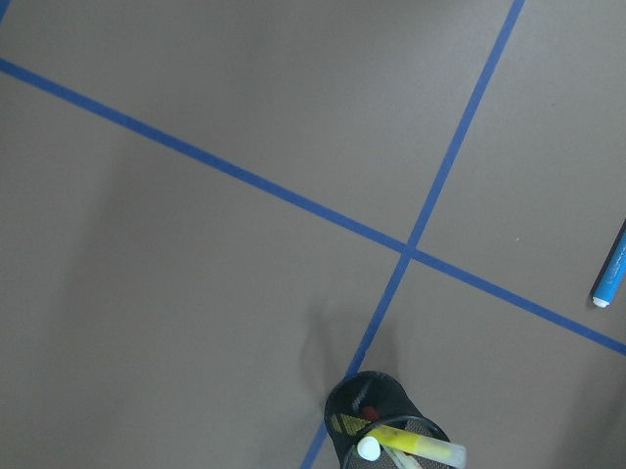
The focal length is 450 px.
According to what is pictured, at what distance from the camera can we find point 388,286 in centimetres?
42.8

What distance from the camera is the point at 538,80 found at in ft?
1.414

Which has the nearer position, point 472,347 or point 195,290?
point 195,290

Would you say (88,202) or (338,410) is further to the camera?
(338,410)

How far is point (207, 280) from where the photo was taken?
40.6 cm

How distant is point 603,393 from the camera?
46.8 centimetres

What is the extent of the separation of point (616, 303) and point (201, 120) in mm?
445

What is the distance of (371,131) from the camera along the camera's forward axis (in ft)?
1.357

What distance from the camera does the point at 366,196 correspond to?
1.372ft

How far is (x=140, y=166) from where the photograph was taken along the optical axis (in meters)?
0.390

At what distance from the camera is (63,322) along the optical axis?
39.2cm

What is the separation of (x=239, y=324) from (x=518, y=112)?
330 millimetres

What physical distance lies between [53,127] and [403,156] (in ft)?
0.997

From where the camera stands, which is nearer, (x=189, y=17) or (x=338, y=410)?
(x=189, y=17)

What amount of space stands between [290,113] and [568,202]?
0.933ft

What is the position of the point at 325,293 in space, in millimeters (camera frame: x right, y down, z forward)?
(11, 53, 421)

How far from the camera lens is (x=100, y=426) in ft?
1.325

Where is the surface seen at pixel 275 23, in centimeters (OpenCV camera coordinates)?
(-3.3, -18.5, 39.5)

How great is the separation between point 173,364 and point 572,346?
0.392m

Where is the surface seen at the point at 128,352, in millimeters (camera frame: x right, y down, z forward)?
(-163, 103, 402)

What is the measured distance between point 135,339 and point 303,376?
155mm
